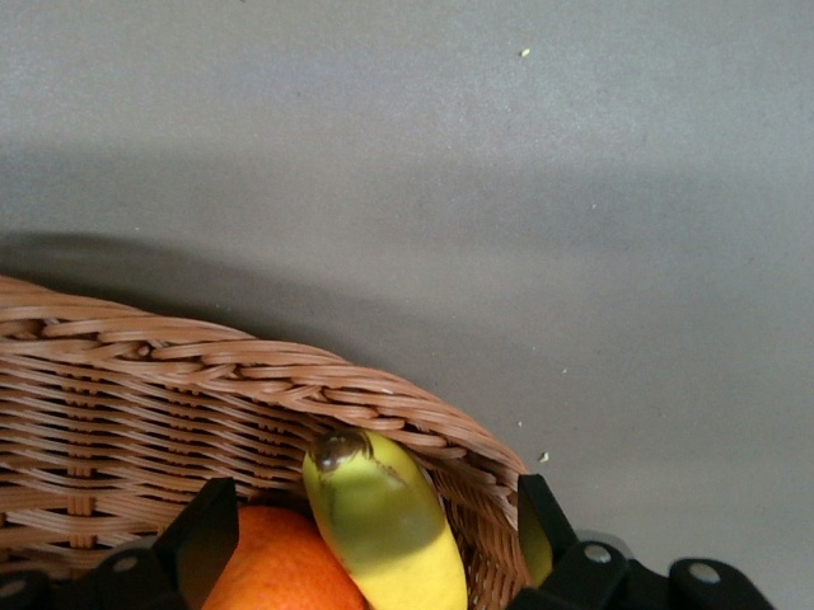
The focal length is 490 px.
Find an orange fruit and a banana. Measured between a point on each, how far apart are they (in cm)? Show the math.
Orange fruit: at (274, 577), depth ≈ 15.3 cm
Banana: at (380, 521), depth ≈ 14.8 cm
Difference across the image ≈ 3.9 cm
Depth difference = 15.3 - 14.8 = 0.5 cm
Total distance = √(difference across the image² + depth difference²) = √(3.9² + 0.5²) = 3.9 cm
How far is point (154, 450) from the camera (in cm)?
18.4
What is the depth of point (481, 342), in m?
0.210
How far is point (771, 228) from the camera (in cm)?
22.2
